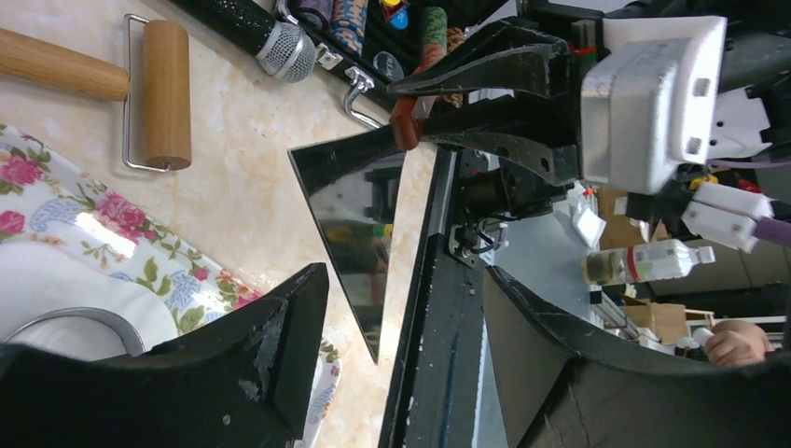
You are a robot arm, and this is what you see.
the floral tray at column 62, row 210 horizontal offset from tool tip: 21 centimeters left
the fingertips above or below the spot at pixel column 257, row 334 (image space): above
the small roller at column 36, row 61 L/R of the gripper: left
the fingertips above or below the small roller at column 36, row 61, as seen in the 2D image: below
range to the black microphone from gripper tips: 29 centimeters
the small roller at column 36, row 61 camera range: 23 centimeters
